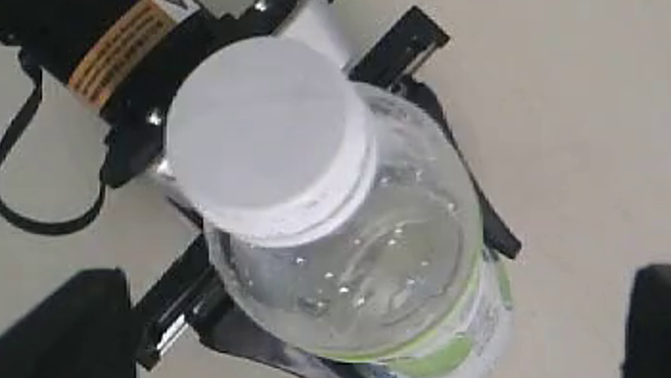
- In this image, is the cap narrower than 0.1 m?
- yes
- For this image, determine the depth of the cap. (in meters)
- Roughly 0.182 m.
